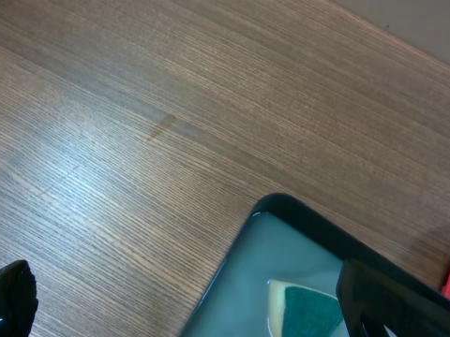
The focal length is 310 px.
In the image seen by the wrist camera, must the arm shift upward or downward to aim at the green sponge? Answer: down
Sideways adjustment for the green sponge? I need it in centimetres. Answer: right by 8.8
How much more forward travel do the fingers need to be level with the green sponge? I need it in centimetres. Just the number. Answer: 8.5
